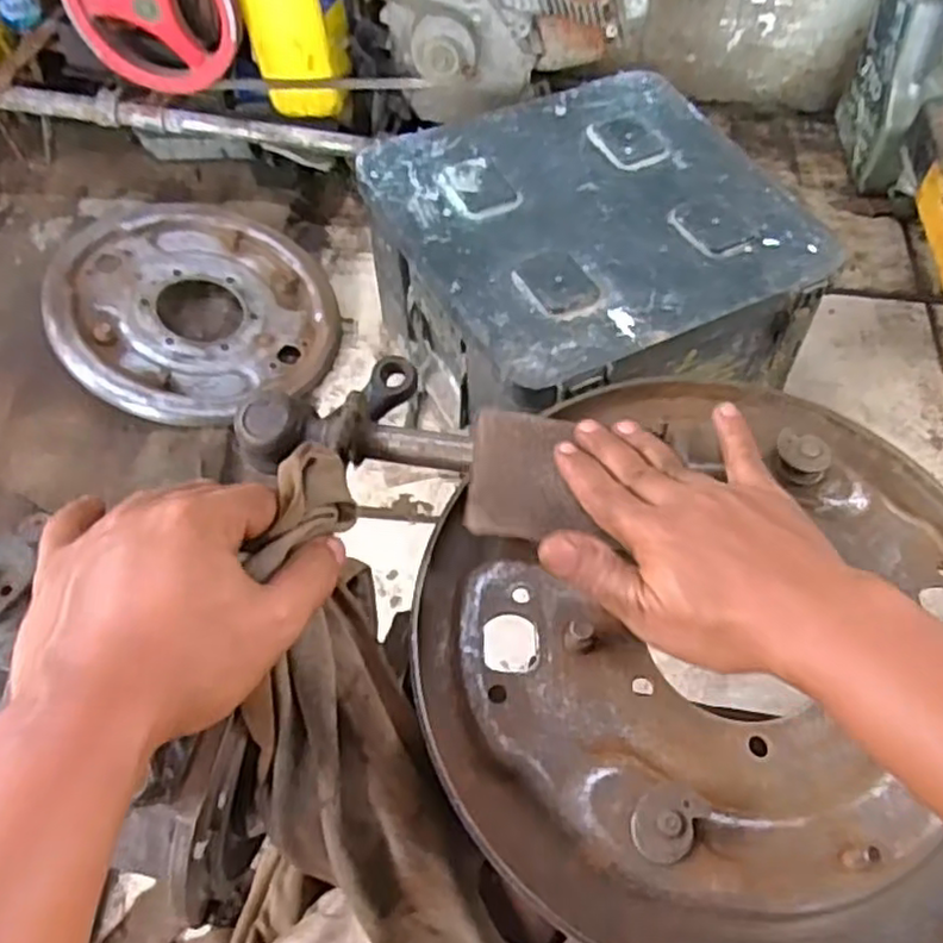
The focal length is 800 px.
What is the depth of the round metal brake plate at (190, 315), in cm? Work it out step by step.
Edge pixels: (41, 317), (341, 317)
True size ≈ 34.7 cm
Apparent size = 341 - 41 = 300 px
Depth = focal length · true size / apparent size = 800 · 34.7 / 300 = 92.5 cm
